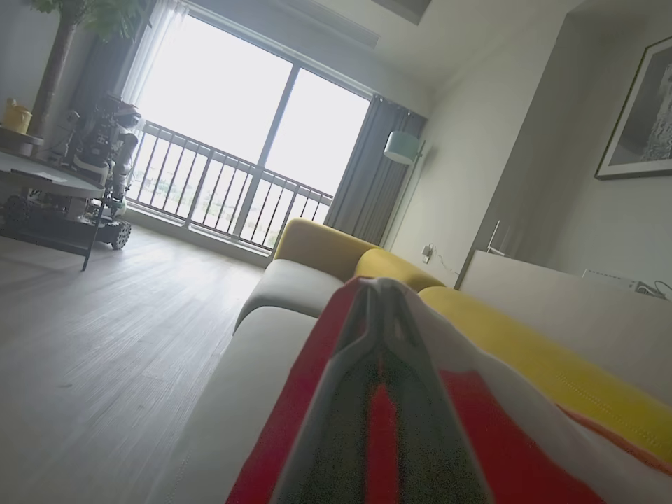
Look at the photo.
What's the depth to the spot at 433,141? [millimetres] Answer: It's 2676 millimetres away.
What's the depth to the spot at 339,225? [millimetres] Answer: It's 3080 millimetres away.
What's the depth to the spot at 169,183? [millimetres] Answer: It's 3032 millimetres away.
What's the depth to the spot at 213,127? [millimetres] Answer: It's 3022 millimetres away.
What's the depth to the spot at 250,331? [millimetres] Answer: It's 1126 millimetres away.
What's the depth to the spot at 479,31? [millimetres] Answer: It's 2104 millimetres away.
